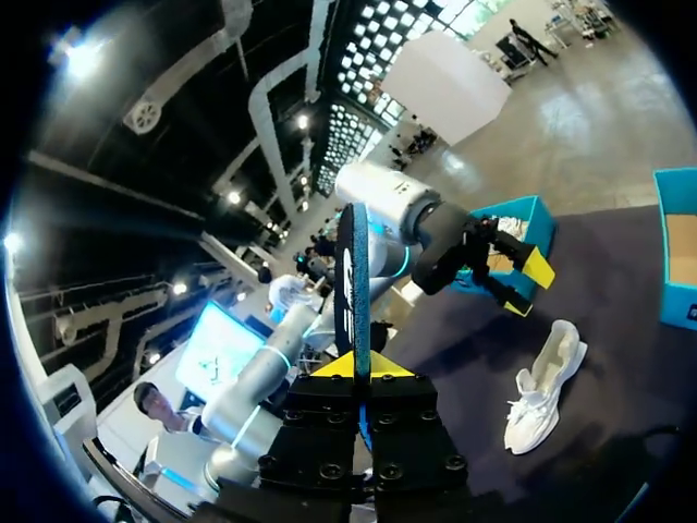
Operator: how much deeper in the frame is point [476, 96] than point [453, 414]
I need it in feet.
Robot: 10.4
Operator: Taking 8.4 feet as the threshold, is point [433, 98] beyond it from the camera?
Robot: Yep
Operator: Compare the depth of point [357, 135] and point [204, 350]; which is closer to the camera?
Robot: point [204, 350]
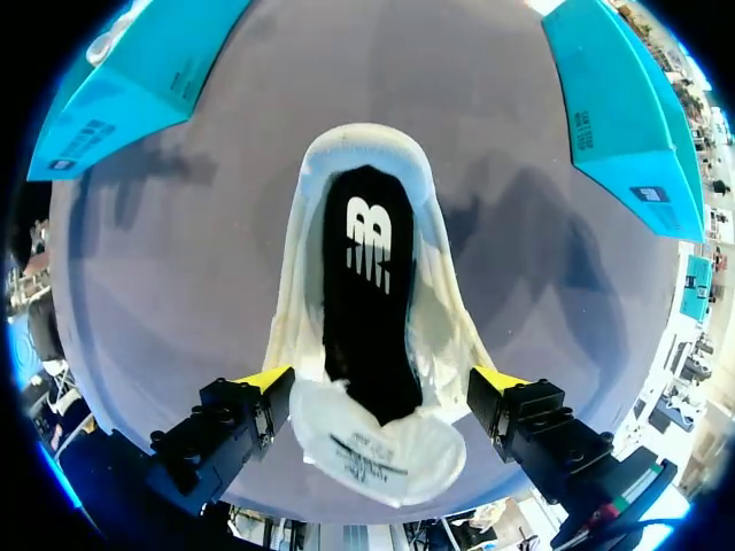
Operator: how much deeper in the frame is point [202, 323] than point [186, 189]
I need it in feet.
Robot: 0.1
Operator: Taking 1.7 feet as the threshold, is point [508, 331] beyond it from the camera?
Robot: Nope
Operator: Compare the depth of point [509, 177] and point [550, 403]; which is closer to the camera?
Robot: point [550, 403]
